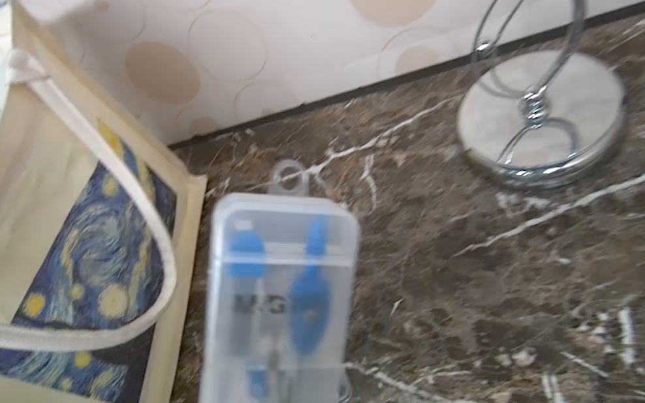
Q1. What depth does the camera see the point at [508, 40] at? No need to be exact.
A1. Estimated at 531 mm.

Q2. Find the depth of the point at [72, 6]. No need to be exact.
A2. I'd estimate 532 mm.

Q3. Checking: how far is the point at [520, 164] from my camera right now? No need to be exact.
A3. The camera is 409 mm from the point at [520, 164].

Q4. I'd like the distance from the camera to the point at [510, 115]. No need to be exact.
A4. Maybe 437 mm.

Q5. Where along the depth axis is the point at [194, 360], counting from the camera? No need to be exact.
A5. Approximately 467 mm.

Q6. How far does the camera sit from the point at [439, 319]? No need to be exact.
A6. It's 387 mm away.

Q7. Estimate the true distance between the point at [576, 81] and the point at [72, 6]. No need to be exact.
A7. It's about 569 mm.

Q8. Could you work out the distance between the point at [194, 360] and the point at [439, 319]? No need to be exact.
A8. I'd say 263 mm.

